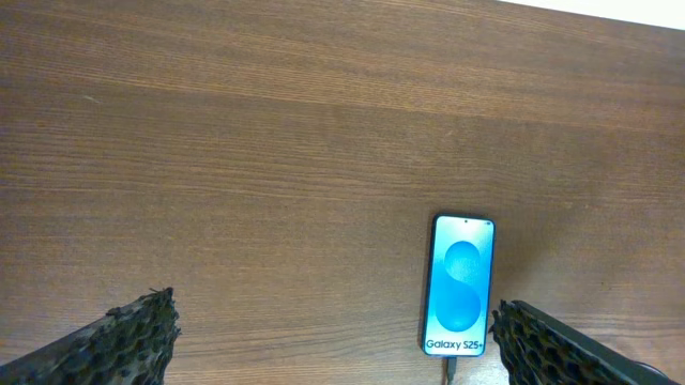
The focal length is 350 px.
Distance from the jaw tips to the phone @ (462, 239) along the approach axis in cm?

26.3 centimeters.

Tell me whether the phone @ (462, 239) sits left of the fingers. (yes/no)

No.

